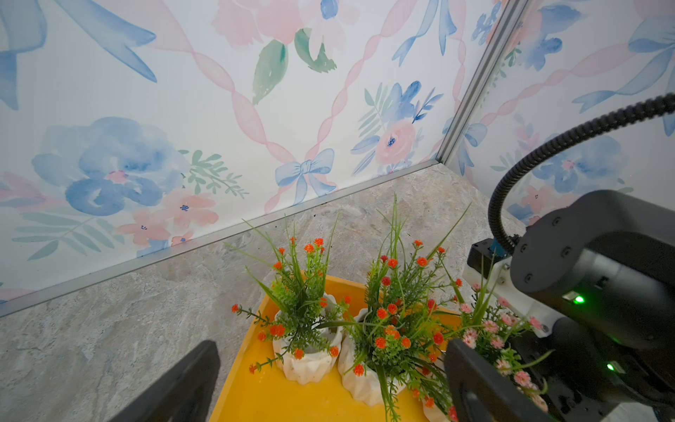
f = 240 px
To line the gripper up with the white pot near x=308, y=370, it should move 28 millimetres left and 182 millimetres down.
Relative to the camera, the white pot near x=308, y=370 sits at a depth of 270 millimetres.
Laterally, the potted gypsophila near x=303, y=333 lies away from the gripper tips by 30 millimetres left.
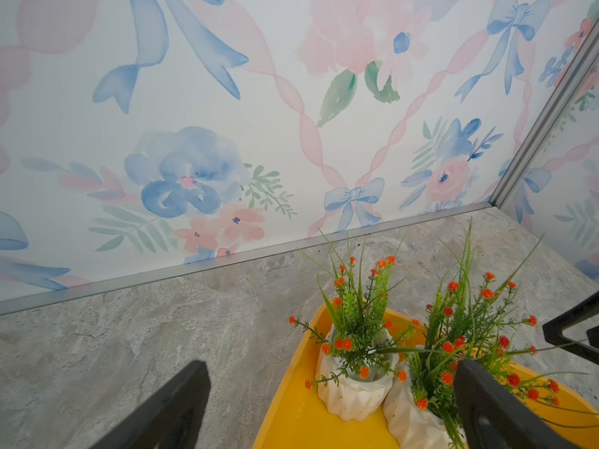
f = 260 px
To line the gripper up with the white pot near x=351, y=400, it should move 20 millimetres right and 189 millimetres down.
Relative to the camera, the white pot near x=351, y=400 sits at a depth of 270 millimetres.
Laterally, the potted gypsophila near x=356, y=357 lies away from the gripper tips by 23 millimetres right.
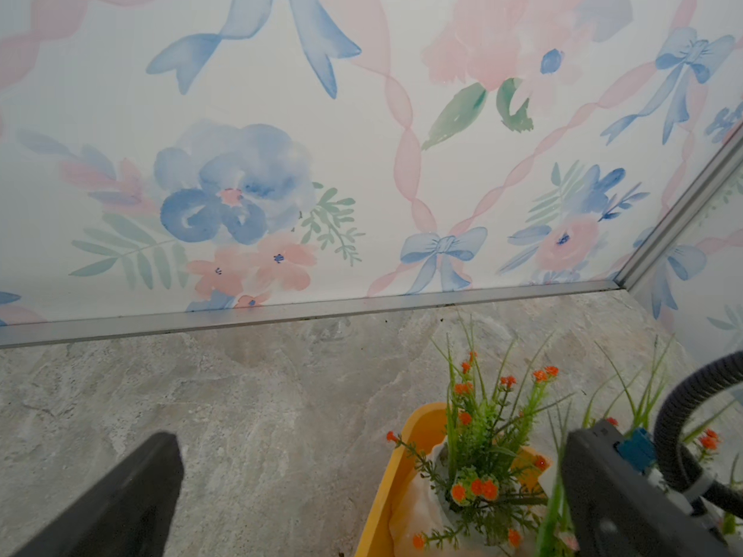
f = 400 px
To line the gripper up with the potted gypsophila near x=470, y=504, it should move 62 millimetres right and 177 millimetres down.
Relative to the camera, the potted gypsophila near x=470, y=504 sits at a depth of 253 millimetres.
